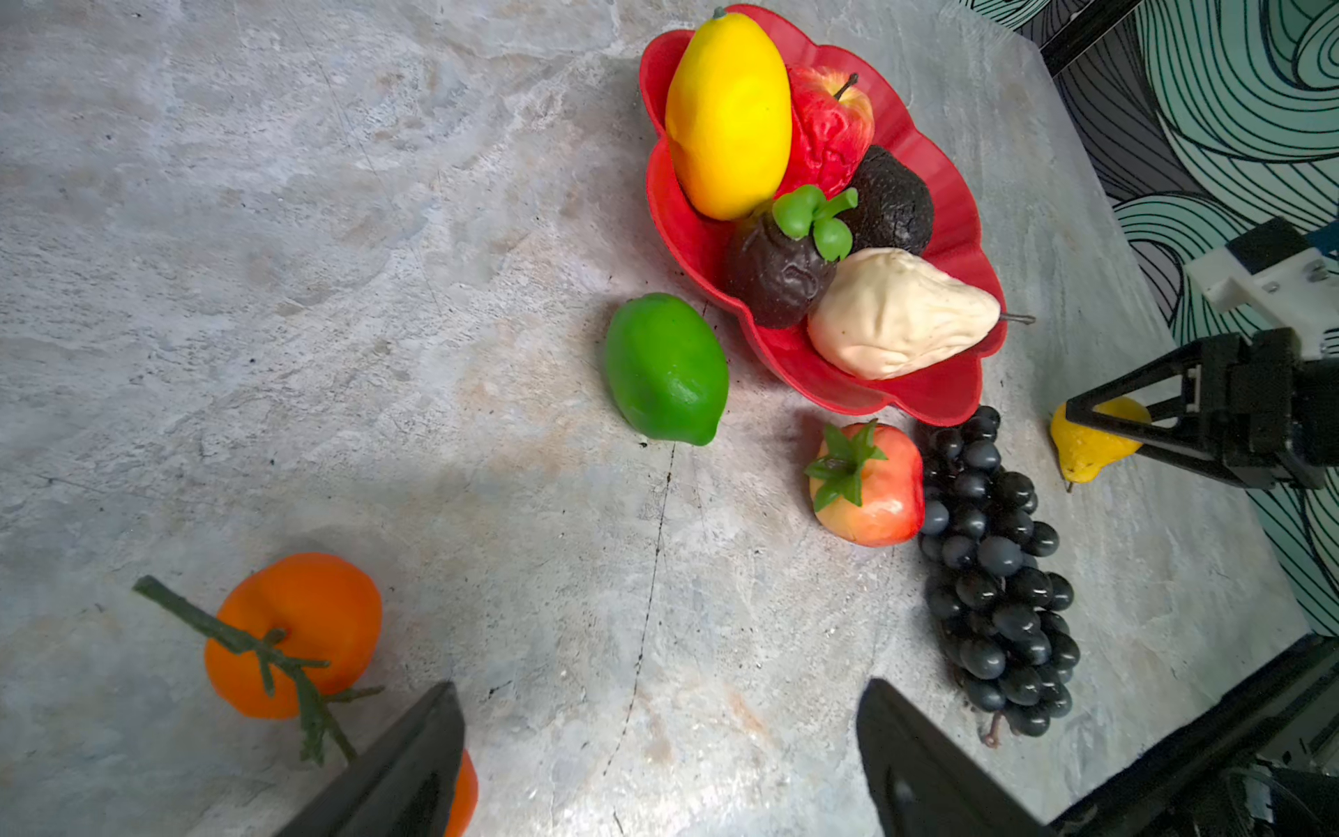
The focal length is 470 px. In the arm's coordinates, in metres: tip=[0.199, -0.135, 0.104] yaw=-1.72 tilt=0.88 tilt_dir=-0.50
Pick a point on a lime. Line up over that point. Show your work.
Lime: at (667, 370)
Where the gripper would land: (554, 659)
Offset right in the picture ≈ 0.029 m
Offset up in the picture ≈ 0.101 m
Picture right, in the arm's axes = (cos(yaw), sin(yaw)) = (cos(-1.72), sin(-1.72)) = (-0.149, -0.989)
Picture up, in the arm's axes = (-sin(yaw), cos(yaw)) = (0.989, -0.149)
Move = offset right × picture right + offset up × picture up = 0.029 × (-0.149, -0.989) + 0.101 × (0.989, -0.149) = (0.096, -0.044) m
Goal = tip + move = (0.199, -0.135) + (0.096, -0.044) = (0.295, -0.179) m
Distance to move = √(0.096² + (-0.044)²) = 0.106 m
Lined up to begin with (within 0.02 m)? 0.106 ≥ 0.02, so no
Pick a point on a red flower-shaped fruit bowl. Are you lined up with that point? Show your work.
Red flower-shaped fruit bowl: at (936, 393)
Where the gripper would land: (554, 659)
Offset right in the picture ≈ 0.194 m
Offset up in the picture ≈ 0.121 m
Picture right, in the arm's axes = (cos(yaw), sin(yaw)) = (cos(-1.72), sin(-1.72)) = (-0.149, -0.989)
Picture up, in the arm's axes = (-sin(yaw), cos(yaw)) = (0.989, -0.149)
Move = offset right × picture right + offset up × picture up = 0.194 × (-0.149, -0.989) + 0.121 × (0.989, -0.149) = (0.091, -0.210) m
Goal = tip + move = (0.199, -0.135) + (0.091, -0.210) = (0.290, -0.345) m
Distance to move = √(0.091² + (-0.210)²) = 0.229 m
Lined up (within 0.02 m)? 0.229 ≥ 0.02, so no
